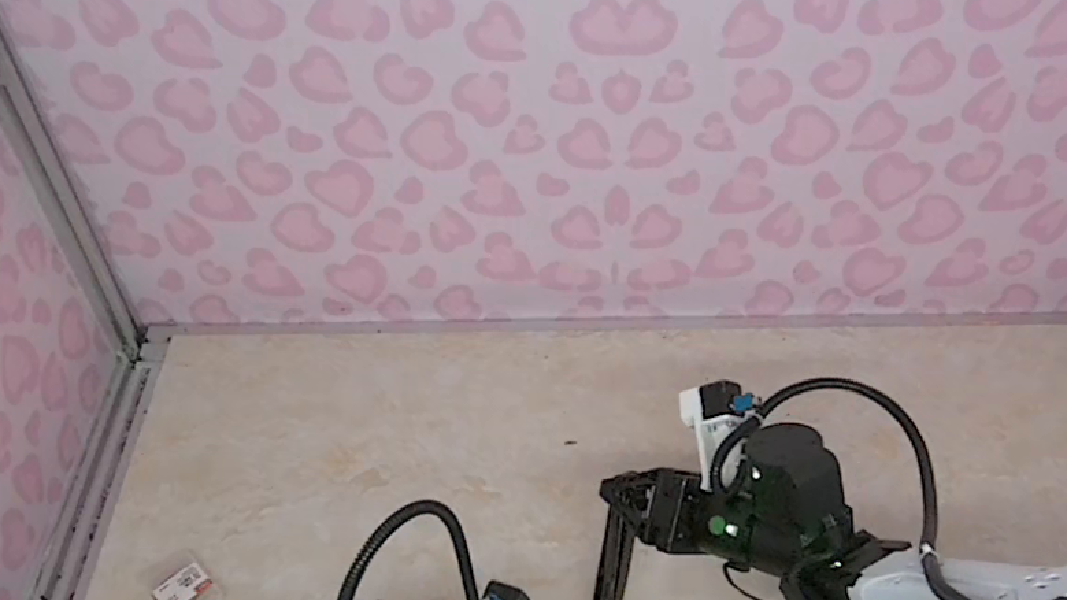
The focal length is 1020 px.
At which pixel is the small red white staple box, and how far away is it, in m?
(186, 585), 0.972 m
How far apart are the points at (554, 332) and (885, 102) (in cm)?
44.2
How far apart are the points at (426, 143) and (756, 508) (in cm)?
54.5
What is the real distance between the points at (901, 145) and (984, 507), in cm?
39.0
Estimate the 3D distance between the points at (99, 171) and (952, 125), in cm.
90.0
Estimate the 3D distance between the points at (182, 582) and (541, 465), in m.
0.38
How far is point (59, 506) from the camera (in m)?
1.12
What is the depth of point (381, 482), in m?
1.09
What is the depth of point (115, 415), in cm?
118.9
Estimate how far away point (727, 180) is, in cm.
111.3
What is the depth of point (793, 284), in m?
1.23
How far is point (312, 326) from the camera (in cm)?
125.5
